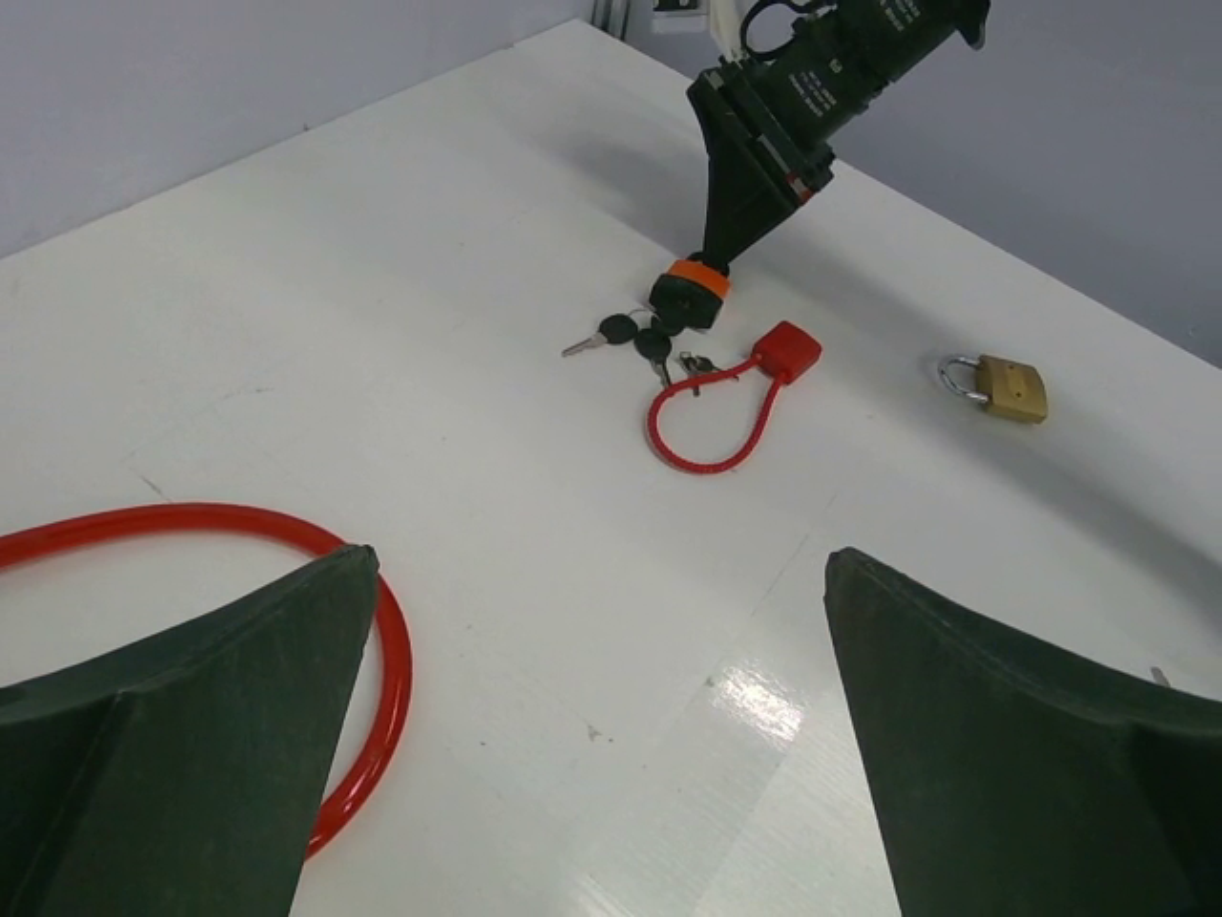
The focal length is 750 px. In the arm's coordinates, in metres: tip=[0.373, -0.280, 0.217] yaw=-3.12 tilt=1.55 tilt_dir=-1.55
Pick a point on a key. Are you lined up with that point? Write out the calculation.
Key: at (617, 329)
Where the gripper would land, going straight down: (515, 816)
Offset right in the image ~ 0.039 m
Offset up in the image ~ 0.286 m
Image right, in the arm's axes = (cos(yaw), sin(yaw)) = (cos(-3.12), sin(-3.12)) = (-1.000, -0.022)
Image up, in the arm's axes = (-sin(yaw), cos(yaw)) = (0.022, -1.000)
Move = offset right * image right + offset up * image up = 0.039 * (-1.000, -0.022) + 0.286 * (0.022, -1.000) = (-0.033, -0.287) m
Goal = tip + move = (0.373, -0.280) + (-0.033, -0.287) = (0.340, -0.567) m
Length of the move = sqrt((-0.033)**2 + (-0.287)**2) = 0.289 m
Lined up (within 0.02 m)? 0.289 >= 0.02, so no
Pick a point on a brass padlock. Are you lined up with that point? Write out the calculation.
Brass padlock: at (1012, 392)
Where the gripper would land, going straight down: (515, 816)
Offset right in the image ~ 0.304 m
Offset up in the image ~ 0.268 m
Image right, in the arm's axes = (cos(yaw), sin(yaw)) = (cos(-3.12), sin(-3.12)) = (-1.000, -0.022)
Image up, in the arm's axes = (-sin(yaw), cos(yaw)) = (0.022, -1.000)
Move = offset right * image right + offset up * image up = 0.304 * (-1.000, -0.022) + 0.268 * (0.022, -1.000) = (-0.298, -0.275) m
Goal = tip + move = (0.373, -0.280) + (-0.298, -0.275) = (0.075, -0.555) m
Length of the move = sqrt((-0.298)**2 + (-0.275)**2) = 0.405 m
Lined up (within 0.02 m)? 0.405 >= 0.02, so no
